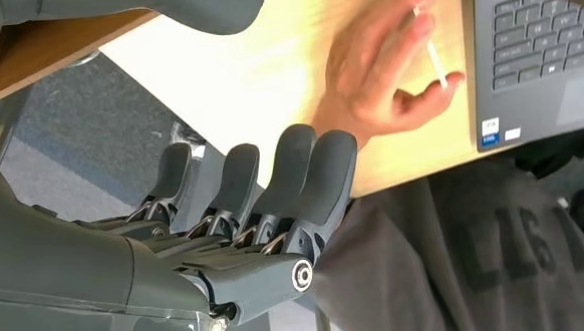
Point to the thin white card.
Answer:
[433, 55]

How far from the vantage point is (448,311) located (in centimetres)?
55.7

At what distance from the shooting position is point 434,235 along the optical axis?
2.001 ft

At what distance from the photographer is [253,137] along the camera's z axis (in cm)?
51.3

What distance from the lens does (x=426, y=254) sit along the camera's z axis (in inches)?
23.56

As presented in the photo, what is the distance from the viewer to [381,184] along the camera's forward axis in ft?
2.004

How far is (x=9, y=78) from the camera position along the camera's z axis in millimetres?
221

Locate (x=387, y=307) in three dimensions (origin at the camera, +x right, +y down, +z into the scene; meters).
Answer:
(0.113, 0.169, 0.548)

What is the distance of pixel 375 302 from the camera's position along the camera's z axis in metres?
0.552

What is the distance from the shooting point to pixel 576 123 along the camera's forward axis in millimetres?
513
